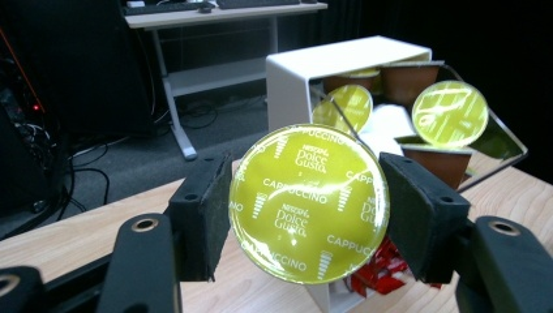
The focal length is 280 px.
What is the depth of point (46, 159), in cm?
131.1
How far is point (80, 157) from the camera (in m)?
1.569
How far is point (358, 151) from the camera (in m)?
0.089
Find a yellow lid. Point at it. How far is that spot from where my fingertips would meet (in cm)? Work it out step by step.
Where the fingertips would meet: at (302, 172), depth ~ 11.2 cm
Yellow lid: at (309, 201), depth ~ 8.6 cm
Ahead = object depth - fingertip depth = 8.6 - 11.2 = -2.6 cm
Right of the fingertips ~ 0.0 cm
Down from the fingertips ~ 0.7 cm
Total distance = sqrt(ahead**2 + right**2 + down**2) = sqrt((-2.6)**2 + 0.0**2 + 0.7**2) = 2.7 cm
